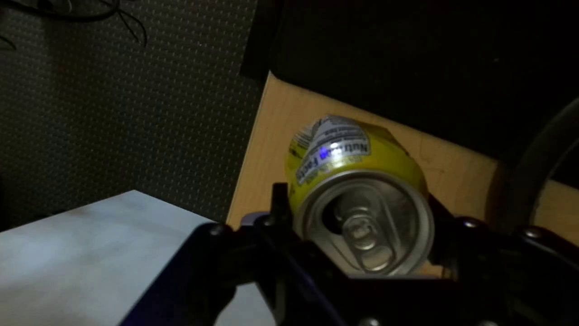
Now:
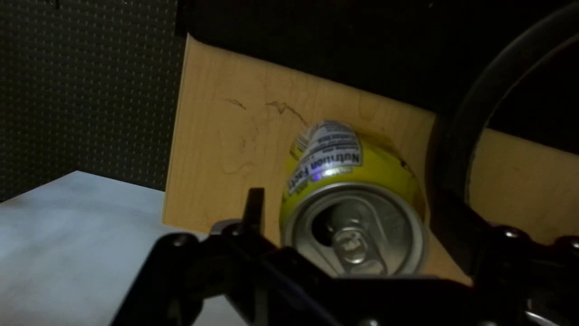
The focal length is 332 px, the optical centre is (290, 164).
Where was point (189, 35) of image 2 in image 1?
[270, 73]
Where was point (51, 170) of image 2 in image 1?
[112, 186]
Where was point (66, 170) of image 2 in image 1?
[125, 188]
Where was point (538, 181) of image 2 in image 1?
out of view
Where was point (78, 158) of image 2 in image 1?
[137, 179]
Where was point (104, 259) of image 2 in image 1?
[148, 275]
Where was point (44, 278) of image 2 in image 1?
[94, 285]
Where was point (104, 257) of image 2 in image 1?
[148, 273]
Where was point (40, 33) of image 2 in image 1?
[125, 66]
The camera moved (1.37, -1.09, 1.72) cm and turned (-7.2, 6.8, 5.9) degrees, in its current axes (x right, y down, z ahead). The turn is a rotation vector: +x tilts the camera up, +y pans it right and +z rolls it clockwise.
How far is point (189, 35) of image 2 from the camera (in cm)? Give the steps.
In image 1: (270, 73)
Lens distortion: small
With the camera's turn undone = (270, 73) rotated by (7.2, -6.8, -5.9) degrees = (216, 29)
Shift in x = 216 − 189 = 27 px
Pixels from centre = 216 − 290 = -74 px
Depth = (focal length × move right − pixels from centre × move ahead) ÷ shift = (332 × 1.37 − (-74) × 1.72) ÷ 27 = (454.84 − (-127.28)) ÷ 27 = 582.12 ÷ 27 = 21.6 cm
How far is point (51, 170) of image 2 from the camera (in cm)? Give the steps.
In image 1: (112, 186)
Lens distortion: small
With the camera's turn undone = (112, 186) rotated by (7.2, -6.8, -5.9) degrees = (60, 166)
Shift in x = 60 − 51 = 9 px, too small to triangulate
Depth by eye ≈ 103.6 cm
